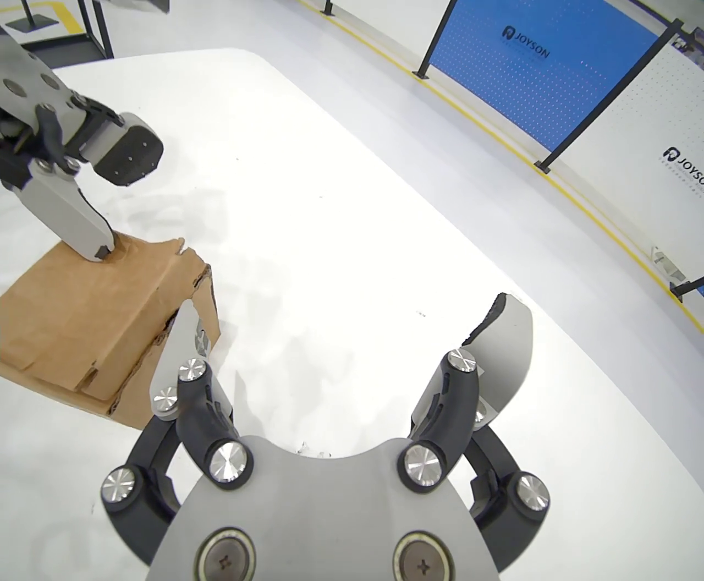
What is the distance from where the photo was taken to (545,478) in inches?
8.70

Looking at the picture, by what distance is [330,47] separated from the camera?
7.212 ft

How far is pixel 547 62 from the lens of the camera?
164.7 cm

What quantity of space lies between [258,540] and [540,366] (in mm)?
330

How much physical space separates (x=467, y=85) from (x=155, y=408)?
9.591 ft

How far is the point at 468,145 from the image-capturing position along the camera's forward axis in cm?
190.5

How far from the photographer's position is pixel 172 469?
0.17 metres

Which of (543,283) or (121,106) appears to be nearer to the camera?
(121,106)

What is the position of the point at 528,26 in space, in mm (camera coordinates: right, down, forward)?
(1355, -1847, 1599)

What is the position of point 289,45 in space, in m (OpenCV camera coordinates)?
(-0.360, -1.969, 2.013)

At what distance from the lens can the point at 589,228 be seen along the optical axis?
70.76 inches

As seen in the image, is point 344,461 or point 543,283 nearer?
point 344,461

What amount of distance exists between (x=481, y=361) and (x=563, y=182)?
2.84 meters

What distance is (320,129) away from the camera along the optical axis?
38.7cm

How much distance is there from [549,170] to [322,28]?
2447mm

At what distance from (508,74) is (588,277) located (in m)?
1.62

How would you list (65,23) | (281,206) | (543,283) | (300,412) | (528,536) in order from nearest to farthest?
(528,536)
(300,412)
(281,206)
(543,283)
(65,23)

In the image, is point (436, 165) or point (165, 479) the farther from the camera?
point (436, 165)

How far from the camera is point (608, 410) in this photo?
0.27 metres

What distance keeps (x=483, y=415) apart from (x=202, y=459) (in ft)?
0.25

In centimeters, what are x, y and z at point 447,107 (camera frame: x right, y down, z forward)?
(96.5, -157.4, 215.1)

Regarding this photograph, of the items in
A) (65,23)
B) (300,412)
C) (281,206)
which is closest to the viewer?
(300,412)

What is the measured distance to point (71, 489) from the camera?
15.2 cm
